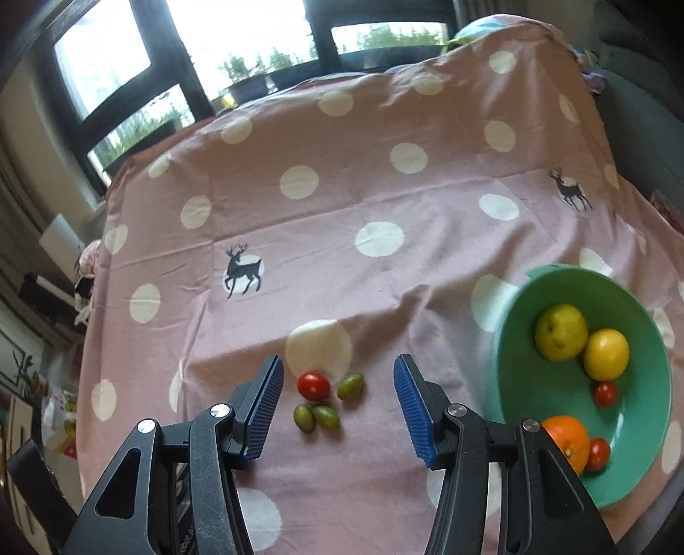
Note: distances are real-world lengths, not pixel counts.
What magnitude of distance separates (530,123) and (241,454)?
23.72 inches

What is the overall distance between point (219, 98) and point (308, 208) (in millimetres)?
969

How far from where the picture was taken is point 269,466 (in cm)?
20.4

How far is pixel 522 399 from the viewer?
17.8 centimetres

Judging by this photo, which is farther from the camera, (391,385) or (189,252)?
(189,252)

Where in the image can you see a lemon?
(606, 354)

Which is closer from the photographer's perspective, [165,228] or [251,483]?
[251,483]

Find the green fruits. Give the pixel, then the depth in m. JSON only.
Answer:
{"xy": [325, 416], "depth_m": 0.212}

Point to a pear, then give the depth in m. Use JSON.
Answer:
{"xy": [561, 332], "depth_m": 0.164}

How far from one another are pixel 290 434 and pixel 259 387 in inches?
6.51

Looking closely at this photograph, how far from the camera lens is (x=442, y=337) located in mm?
214

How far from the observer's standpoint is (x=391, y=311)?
0.244 meters

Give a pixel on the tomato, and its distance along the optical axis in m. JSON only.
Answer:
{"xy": [314, 385], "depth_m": 0.228}

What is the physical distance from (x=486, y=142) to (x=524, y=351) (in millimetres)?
398

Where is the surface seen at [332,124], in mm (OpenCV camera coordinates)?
(-14, -310, 417)

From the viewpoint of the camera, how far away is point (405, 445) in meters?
0.183

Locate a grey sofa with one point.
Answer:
(641,128)

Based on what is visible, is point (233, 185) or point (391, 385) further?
point (233, 185)

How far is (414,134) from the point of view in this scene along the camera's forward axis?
411mm

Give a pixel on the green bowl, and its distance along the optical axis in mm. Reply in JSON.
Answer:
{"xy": [505, 332], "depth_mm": 158}

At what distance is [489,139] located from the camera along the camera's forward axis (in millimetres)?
380

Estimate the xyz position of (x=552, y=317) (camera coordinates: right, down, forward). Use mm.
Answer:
(186, 22, 175)

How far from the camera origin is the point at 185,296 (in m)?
0.364
